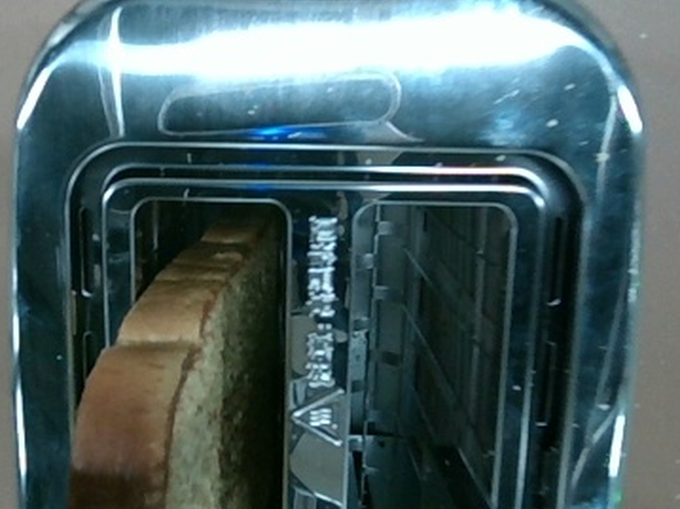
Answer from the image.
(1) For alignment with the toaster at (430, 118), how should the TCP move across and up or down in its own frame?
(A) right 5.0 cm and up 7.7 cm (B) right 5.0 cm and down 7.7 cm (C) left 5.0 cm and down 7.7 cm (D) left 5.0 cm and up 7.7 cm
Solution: (A)
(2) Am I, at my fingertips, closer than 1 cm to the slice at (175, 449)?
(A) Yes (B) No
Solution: (B)
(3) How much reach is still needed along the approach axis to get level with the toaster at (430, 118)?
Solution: 0.7 cm
